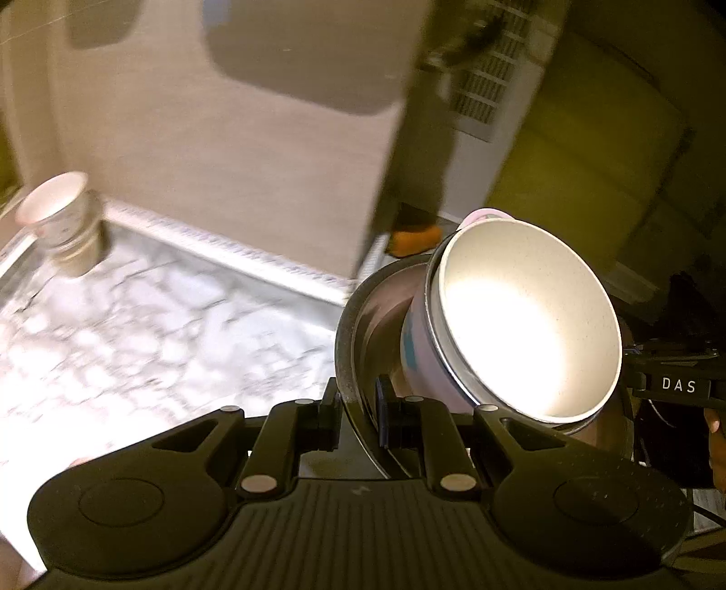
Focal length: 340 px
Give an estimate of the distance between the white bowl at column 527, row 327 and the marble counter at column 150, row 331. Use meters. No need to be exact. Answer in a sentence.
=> The 3D distance between the white bowl at column 527, row 327 and the marble counter at column 150, row 331 comes to 0.38 m.
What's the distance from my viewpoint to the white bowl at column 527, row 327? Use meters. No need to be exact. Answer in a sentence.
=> Relative to the camera, the white bowl at column 527, row 327 sits at a depth of 0.17 m.
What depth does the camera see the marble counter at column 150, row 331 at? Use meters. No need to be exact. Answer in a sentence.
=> The distance between the lens and the marble counter at column 150, row 331 is 0.35 m.
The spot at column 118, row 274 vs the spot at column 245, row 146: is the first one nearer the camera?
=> No.
